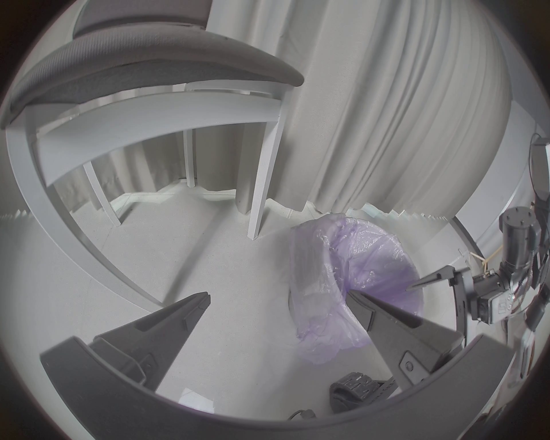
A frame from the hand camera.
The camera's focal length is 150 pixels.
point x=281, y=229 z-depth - 54 cm.
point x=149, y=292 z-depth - 28 cm.
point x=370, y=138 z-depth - 40 cm.
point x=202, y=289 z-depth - 34 cm.
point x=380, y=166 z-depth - 56 cm.
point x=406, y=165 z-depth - 59 cm.
